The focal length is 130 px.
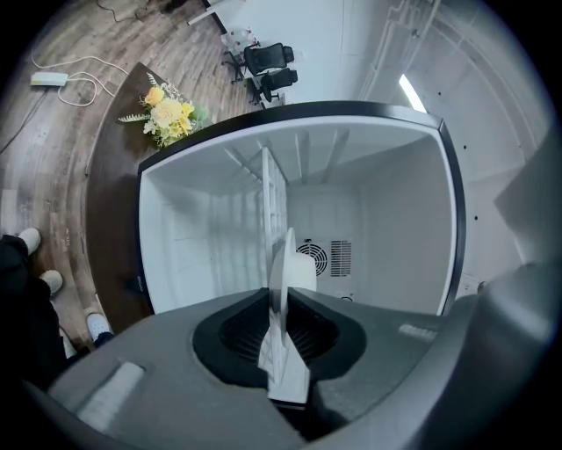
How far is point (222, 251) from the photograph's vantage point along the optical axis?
0.352m

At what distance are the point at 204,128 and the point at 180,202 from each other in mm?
172

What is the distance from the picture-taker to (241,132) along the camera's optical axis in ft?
0.386

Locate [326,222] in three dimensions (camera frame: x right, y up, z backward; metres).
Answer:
(0.110, 0.003, -0.302)

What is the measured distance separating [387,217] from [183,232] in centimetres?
38.9

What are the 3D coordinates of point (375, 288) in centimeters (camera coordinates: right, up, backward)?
(19.5, -13.1, -21.9)

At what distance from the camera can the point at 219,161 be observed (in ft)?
0.529

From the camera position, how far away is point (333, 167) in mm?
194

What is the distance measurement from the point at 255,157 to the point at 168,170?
138 millimetres

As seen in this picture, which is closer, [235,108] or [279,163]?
[279,163]

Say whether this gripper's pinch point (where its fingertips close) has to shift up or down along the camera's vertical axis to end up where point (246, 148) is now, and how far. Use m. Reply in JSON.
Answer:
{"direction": "up", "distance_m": 0.141}

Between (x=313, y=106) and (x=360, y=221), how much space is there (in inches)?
10.36

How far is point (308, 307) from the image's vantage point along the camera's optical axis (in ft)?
0.249

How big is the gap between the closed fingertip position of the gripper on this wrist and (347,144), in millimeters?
163

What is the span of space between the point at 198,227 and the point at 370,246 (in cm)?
39.4

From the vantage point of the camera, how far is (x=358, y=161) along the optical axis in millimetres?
166

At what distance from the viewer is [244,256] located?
34.4 cm

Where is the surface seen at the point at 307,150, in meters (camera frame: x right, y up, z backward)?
(0.035, 0.090, -0.149)

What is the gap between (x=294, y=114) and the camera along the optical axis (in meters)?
0.106

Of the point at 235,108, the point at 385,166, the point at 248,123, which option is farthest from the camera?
the point at 235,108

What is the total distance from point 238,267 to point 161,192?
258 millimetres

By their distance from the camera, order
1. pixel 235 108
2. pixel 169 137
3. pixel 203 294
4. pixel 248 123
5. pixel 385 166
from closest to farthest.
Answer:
1. pixel 248 123
2. pixel 385 166
3. pixel 169 137
4. pixel 203 294
5. pixel 235 108

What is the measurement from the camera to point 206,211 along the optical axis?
12.40 inches

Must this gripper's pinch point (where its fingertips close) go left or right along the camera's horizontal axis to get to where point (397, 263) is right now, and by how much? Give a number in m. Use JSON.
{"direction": "right", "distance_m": 0.176}

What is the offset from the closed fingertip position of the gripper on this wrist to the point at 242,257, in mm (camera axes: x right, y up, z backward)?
(-106, -38, -234)

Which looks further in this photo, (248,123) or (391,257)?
(391,257)
